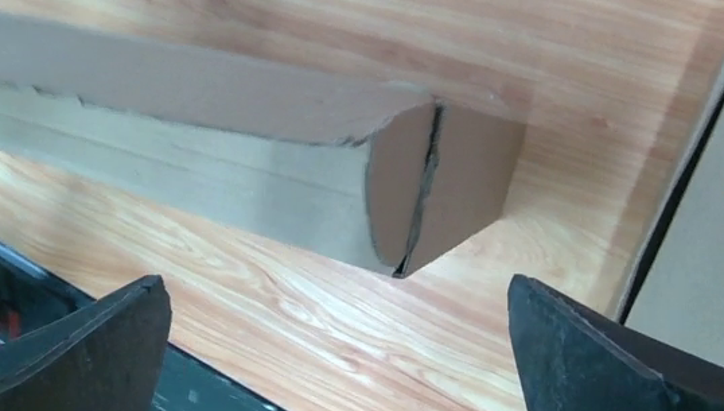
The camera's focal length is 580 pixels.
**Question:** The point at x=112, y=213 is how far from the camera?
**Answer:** I'd estimate 480 mm.

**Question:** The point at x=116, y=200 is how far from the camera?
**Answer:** I'd estimate 478 mm.

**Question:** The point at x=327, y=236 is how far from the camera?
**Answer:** I'd estimate 176 mm.

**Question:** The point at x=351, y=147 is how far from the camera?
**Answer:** I'd estimate 159 mm.

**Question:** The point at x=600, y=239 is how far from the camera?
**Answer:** I'd estimate 339 mm.

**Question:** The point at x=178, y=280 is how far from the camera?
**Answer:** I'd estimate 456 mm.

